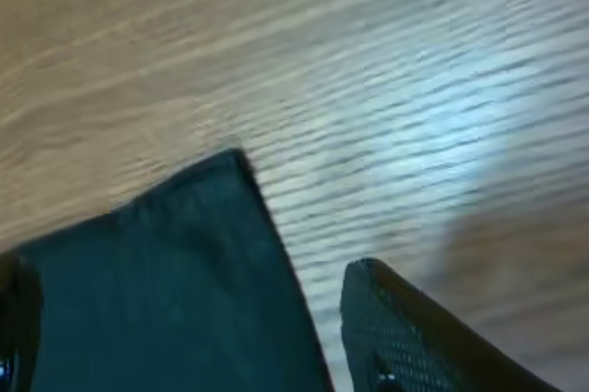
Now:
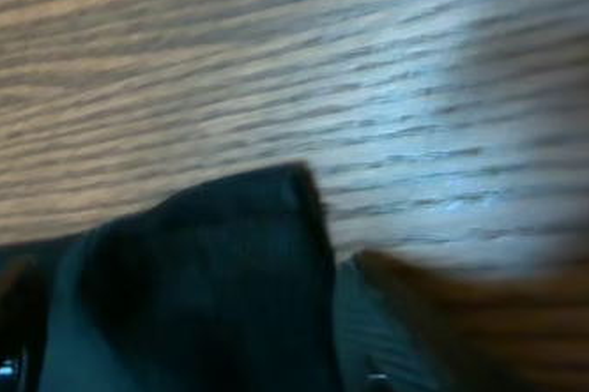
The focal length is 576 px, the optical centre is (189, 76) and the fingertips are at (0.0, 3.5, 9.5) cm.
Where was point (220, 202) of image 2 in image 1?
[199, 172]
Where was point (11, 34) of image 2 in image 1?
[72, 101]
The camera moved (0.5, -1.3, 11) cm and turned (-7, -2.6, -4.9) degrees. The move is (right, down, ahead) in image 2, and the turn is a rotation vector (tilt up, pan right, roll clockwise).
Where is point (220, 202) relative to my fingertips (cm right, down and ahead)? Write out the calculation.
In image 1: (199, 172)
Lens distortion: small
With the camera's turn undone = (199, 172) rotated by (7, 2.6, 4.9) degrees = (220, 103)
Parallax in y = 103 - 202 = -99 px
Pixels from centre = 103 - 76 = 27 px
Depth = (focal length · move down - pixels from centre · move ahead) / parallax = (576 · (-1.3) - 27 · 11) / (-99) = (-748.8 - 297) / (-99) = -1045.8 / (-99) = 10.6 cm
Right of the camera = (x - centre x) · depth / focal length = (220 - 189) · 10.6 / 576 = 0.6 cm
Down from the camera = (y - centre y) · depth / focal length = (202 - 76) · 10.6 / 576 = 2.3 cm
From the fingertips = (right, down, depth) - fingertips = (0.6, 2.3, 10.6) - (0.0, 3.5, 9.5) = (0.6, -1.2, 1.1) cm
Between the fingers? no
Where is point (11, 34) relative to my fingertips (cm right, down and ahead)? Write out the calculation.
In image 1: (72, 101)
Lens distortion: small
With the camera's turn undone = (72, 101) rotated by (7, 2.6, 4.9) degrees = (100, 22)
Parallax in x = 100 - 11 = 89 px
Pixels from centre = 100 - 189 = -89 px
Depth = (focal length · move right - pixels from centre · move ahead) / parallax = (576 · 0.5 - (-89) · 11) / 89 = (288 - (-979)) / 89 = 1267 / 89 = 14.2 cm
Right of the camera = (x - centre x) · depth / focal length = (11 - 189) · 14.2 / 576 = -4.4 cm
Down from the camera = (y - centre y) · depth / focal length = (34 - 76) · 14.2 / 576 = -1.0 cm
From the fingertips = (right, down, depth) - fingertips = (-4.4, -1.0, 14.2) - (0.0, 3.5, 9.5) = (-4.4, -4.5, 4.7) cm
Between the fingers? no
